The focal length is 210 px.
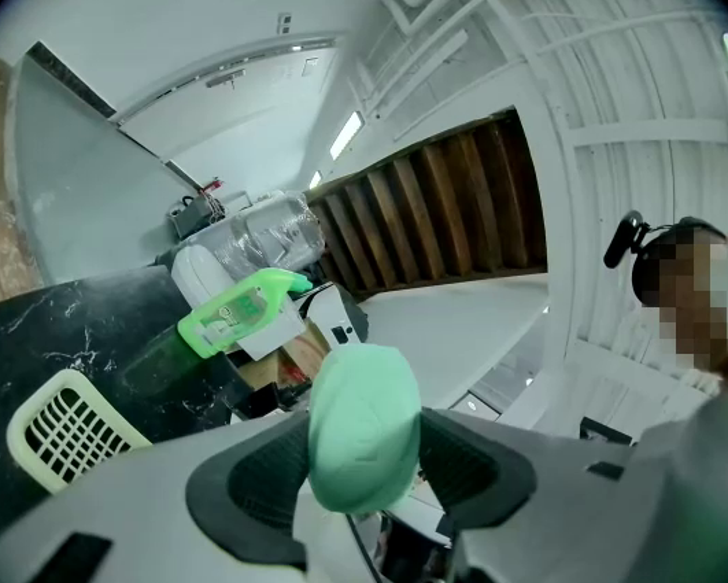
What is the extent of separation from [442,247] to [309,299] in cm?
130.1

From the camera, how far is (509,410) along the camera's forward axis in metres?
1.426

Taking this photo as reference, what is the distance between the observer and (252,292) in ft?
1.019

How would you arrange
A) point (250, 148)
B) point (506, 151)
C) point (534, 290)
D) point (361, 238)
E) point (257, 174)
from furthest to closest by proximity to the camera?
point (257, 174) → point (250, 148) → point (361, 238) → point (534, 290) → point (506, 151)

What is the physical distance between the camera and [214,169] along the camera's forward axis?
2.480 meters

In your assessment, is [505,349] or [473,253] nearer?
[505,349]

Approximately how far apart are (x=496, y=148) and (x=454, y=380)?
1.609m

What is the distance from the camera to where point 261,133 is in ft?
7.644

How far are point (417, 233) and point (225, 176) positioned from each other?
3232 millimetres

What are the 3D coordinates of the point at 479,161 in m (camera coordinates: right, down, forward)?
(0.871, -1.016, 1.348)

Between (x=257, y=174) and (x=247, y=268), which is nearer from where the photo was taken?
(x=247, y=268)

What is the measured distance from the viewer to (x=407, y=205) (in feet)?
5.769

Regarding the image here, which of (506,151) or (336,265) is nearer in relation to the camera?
(506,151)

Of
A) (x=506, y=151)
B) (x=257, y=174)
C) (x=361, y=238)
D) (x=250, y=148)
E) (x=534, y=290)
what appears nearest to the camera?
(x=506, y=151)

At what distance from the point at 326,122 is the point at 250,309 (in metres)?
3.799

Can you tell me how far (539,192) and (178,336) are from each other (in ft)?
6.432

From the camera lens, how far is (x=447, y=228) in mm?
1704

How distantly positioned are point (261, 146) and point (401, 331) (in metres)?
3.276

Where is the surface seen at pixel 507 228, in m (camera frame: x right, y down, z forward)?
(1.150, -0.529, 1.452)

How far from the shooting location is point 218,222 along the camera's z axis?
112.8 centimetres

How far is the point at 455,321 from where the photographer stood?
158.3cm

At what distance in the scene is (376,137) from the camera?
2.485 m

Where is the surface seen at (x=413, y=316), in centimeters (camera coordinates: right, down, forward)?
(46.9, 23.1, 192.0)
